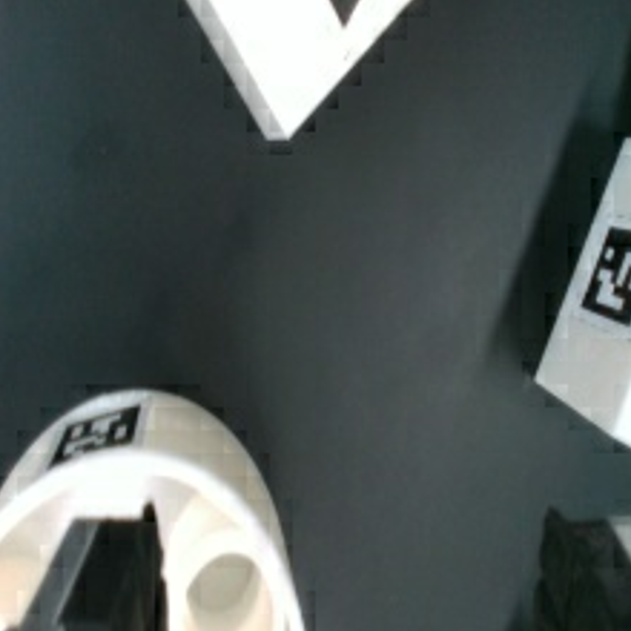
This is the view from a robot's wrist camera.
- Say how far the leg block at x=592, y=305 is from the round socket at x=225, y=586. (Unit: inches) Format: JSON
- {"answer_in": 5.5}
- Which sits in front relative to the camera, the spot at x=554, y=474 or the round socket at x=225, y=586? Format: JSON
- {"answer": "round socket at x=225, y=586"}
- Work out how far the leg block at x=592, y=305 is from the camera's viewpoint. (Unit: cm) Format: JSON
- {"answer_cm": 16.2}
